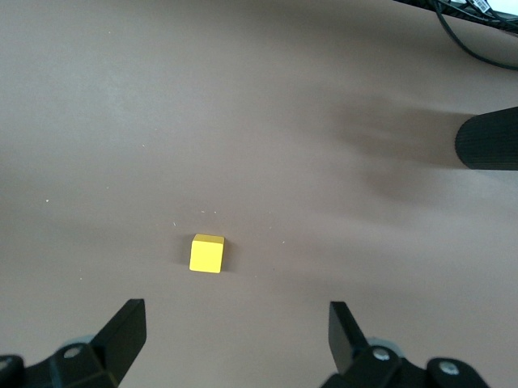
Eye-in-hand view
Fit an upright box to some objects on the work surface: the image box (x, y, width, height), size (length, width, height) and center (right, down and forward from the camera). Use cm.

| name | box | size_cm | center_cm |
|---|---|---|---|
| yellow cube | [189, 234, 35, 39] | [5.2, 4.9, 6.0] | [-8.4, 9.6, 52.4] |

